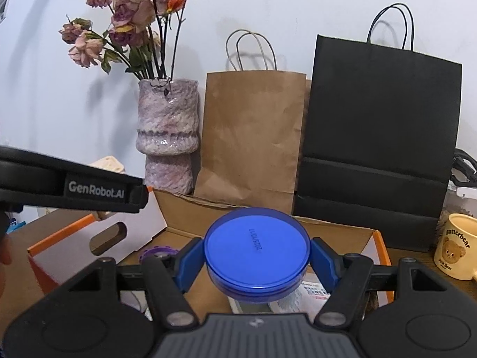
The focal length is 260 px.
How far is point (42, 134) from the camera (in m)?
0.78
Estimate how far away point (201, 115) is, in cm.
54.6
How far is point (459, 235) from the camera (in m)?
0.29
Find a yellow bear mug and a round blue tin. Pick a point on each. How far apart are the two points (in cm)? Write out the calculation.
Yellow bear mug: at (466, 251), depth ≈ 28.3 cm
Round blue tin: at (255, 252), depth ≈ 13.6 cm
Gap across the image ≈ 31.9 cm
Depth gap = 28.3 − 13.6 = 14.7 cm
Total distance = √(gap across the image² + depth gap²) = √(31.9² + 14.7²) = 35.1 cm
